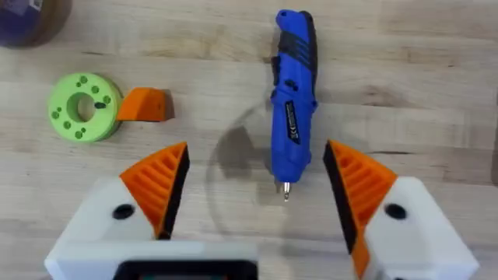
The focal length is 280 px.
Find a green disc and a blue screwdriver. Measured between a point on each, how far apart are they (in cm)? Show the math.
Green disc: pixel (78, 85), depth: about 35.7 cm
Blue screwdriver: pixel (294, 64), depth: about 32.7 cm
Difference across the image: about 26.6 cm
Depth difference = 35.7 - 32.7 = 3.0 cm
Distance = sqrt(difference across the image^2 + depth difference^2) = sqrt(26.6^2 + 3.0^2) = 26.8 cm
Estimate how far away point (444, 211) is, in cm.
36.6
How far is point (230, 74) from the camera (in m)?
0.37
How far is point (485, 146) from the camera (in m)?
0.36
